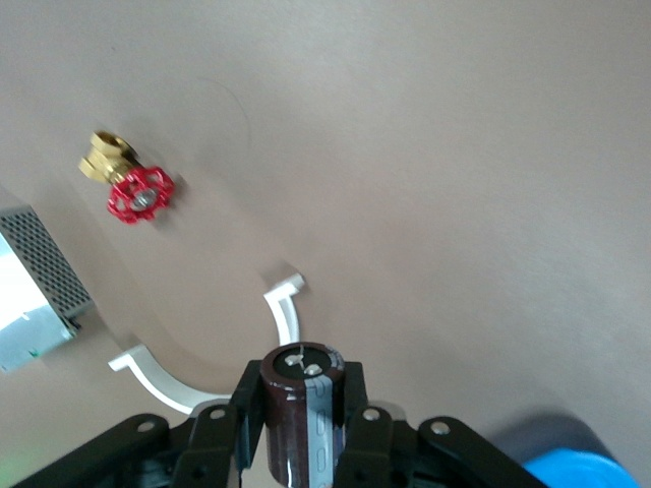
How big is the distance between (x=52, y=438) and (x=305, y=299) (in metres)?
0.346

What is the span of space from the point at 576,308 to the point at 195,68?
0.335 m

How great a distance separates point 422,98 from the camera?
271 millimetres

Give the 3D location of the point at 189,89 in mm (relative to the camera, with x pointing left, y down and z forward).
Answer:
(107, -122, 301)

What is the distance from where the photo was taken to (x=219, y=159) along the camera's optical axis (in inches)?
12.22

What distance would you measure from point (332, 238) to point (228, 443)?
8.67 inches

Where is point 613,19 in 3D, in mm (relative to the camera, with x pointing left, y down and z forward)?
(-174, -140, 240)

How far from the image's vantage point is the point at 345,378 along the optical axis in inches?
5.67

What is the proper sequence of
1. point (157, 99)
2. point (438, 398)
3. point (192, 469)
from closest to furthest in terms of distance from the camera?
point (192, 469) < point (157, 99) < point (438, 398)

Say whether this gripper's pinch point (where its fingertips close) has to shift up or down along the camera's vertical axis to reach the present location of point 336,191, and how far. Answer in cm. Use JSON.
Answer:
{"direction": "up", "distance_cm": 10.5}

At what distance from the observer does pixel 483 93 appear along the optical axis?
10.36 inches

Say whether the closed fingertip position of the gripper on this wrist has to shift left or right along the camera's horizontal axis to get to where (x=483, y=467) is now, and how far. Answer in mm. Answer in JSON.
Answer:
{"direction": "right", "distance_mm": 47}

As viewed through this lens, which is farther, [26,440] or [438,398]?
[26,440]

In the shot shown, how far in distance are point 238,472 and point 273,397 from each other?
1.00 inches

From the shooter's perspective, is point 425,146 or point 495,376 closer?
point 425,146

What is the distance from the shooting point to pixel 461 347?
312mm

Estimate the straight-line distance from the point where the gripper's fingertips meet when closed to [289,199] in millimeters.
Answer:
176

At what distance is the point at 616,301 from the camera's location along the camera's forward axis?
11.05 inches

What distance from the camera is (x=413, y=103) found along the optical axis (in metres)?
0.273

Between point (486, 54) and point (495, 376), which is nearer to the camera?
point (486, 54)

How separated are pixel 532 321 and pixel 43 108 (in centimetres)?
43.2

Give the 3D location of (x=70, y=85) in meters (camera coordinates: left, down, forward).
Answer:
(0.211, -0.133, 0.319)

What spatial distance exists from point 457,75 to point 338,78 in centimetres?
8.1

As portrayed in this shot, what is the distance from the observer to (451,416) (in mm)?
330

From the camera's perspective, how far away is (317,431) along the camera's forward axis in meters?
0.135

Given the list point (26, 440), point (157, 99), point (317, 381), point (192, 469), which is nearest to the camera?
point (192, 469)

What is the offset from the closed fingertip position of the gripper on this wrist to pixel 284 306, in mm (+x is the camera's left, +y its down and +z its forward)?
(25, -16, 146)
